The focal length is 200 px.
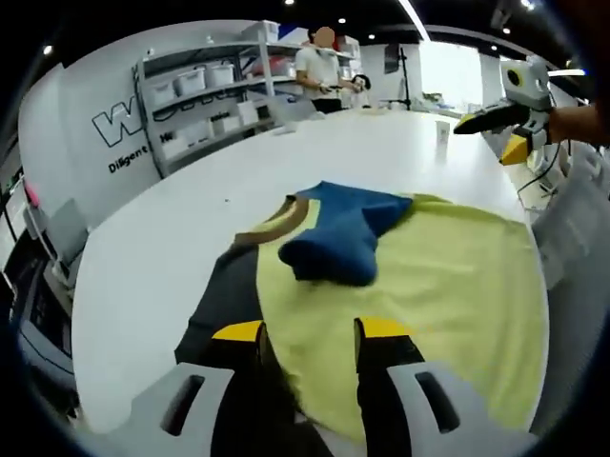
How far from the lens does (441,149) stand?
53.2 centimetres

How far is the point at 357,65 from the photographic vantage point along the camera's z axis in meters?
3.52

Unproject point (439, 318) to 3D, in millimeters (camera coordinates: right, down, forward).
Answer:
(122, 84, 146)

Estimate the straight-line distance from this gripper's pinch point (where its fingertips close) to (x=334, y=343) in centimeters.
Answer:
5.9

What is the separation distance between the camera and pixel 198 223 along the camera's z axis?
0.35m

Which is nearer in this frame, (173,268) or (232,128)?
(173,268)

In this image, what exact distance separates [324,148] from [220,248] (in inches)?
18.72

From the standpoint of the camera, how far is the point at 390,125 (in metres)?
0.87

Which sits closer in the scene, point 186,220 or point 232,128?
point 186,220

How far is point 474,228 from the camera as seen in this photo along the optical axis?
227 millimetres

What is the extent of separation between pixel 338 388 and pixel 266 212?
11.21 inches

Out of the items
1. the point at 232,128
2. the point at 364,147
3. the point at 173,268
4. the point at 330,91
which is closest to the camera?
the point at 173,268

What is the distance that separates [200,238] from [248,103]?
239.9cm

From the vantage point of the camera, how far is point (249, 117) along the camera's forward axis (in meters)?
2.14

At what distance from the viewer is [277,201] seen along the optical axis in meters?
0.37

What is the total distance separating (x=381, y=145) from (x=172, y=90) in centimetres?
199.7

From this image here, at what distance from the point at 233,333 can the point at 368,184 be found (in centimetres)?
35.3

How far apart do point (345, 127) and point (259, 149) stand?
44.2cm

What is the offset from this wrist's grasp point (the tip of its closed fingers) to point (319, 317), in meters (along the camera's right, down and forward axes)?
(0.013, 0.031, 0.048)

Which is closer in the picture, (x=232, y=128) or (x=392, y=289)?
(x=392, y=289)

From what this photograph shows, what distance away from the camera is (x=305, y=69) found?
53.12 inches

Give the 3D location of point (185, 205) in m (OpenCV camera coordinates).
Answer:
(-0.307, -0.058, 0.436)

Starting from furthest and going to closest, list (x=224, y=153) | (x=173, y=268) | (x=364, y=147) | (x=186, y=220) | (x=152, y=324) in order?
1. (x=224, y=153)
2. (x=364, y=147)
3. (x=186, y=220)
4. (x=173, y=268)
5. (x=152, y=324)

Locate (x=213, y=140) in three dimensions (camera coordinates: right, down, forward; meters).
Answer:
(-1.019, -0.936, 1.839)

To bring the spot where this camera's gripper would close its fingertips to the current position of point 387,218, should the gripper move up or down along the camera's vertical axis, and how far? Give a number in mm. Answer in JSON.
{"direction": "up", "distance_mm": 63}

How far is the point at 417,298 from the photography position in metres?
0.17

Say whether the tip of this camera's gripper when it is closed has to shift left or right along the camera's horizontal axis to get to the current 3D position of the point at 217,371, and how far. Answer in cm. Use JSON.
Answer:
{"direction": "left", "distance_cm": 3.1}
